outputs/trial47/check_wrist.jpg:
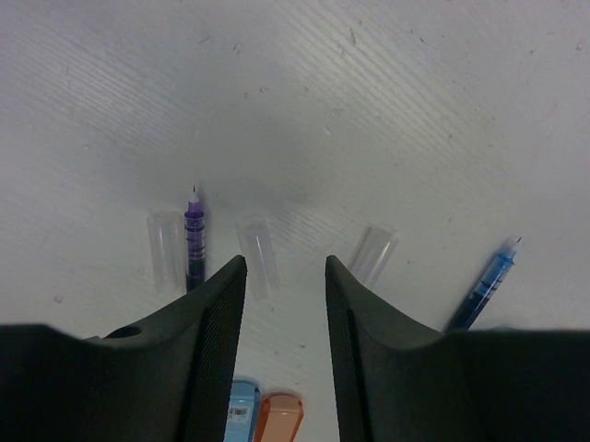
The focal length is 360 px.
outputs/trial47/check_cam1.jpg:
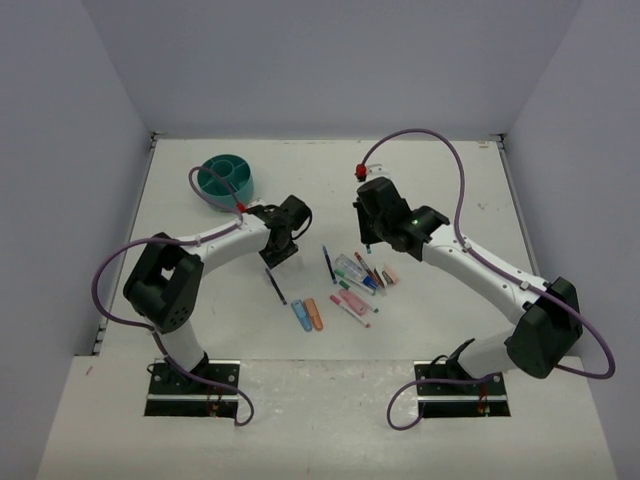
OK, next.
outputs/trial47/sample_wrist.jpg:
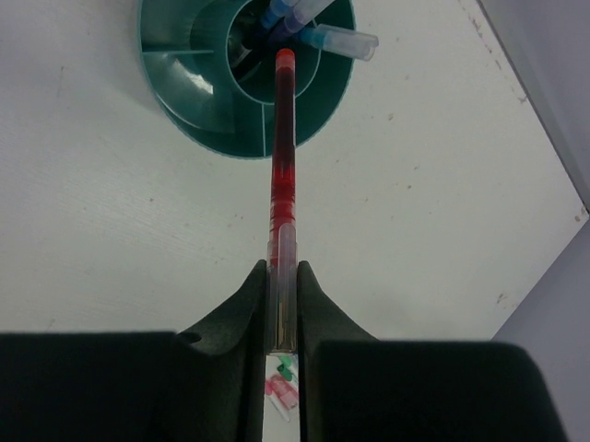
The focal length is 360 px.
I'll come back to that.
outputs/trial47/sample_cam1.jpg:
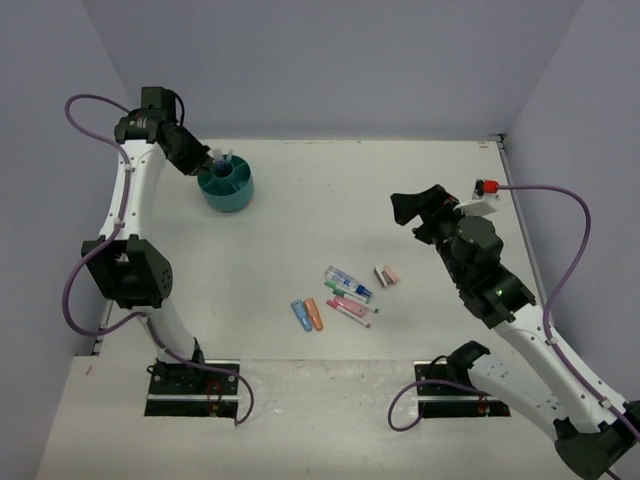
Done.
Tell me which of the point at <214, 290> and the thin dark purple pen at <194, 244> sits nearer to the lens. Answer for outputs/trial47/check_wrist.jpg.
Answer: The point at <214, 290>
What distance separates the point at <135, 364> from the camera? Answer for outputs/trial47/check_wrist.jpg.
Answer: 0.053 metres
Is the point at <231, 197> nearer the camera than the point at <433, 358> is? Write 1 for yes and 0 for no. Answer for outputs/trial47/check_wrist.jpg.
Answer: 0
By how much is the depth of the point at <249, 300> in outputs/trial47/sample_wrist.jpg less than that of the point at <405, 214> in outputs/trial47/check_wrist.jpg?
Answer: 0.075 metres
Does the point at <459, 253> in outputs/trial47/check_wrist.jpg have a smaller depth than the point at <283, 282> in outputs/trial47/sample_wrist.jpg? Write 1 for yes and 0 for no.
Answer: 0
